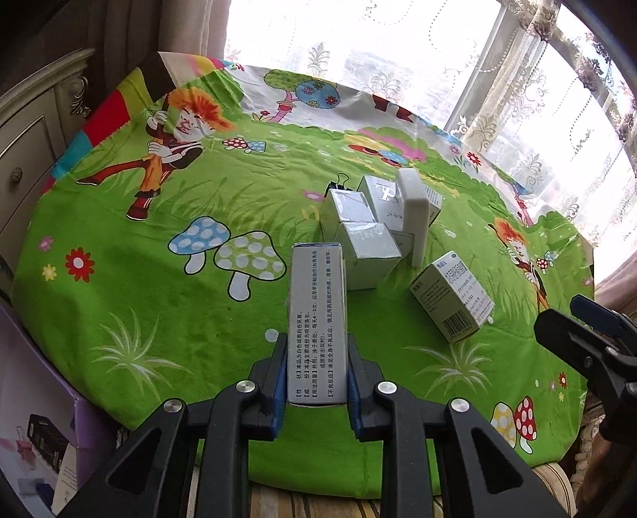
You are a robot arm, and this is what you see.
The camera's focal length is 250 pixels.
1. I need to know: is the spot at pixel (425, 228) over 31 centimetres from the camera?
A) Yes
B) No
B
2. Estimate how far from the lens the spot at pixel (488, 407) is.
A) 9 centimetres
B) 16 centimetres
B
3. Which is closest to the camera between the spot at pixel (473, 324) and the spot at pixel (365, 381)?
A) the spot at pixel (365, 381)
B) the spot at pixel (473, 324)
A
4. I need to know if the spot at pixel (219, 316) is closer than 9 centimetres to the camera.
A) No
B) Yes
A
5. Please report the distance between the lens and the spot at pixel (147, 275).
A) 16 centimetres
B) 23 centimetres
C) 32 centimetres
A
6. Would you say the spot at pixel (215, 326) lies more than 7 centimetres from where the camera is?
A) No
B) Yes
B
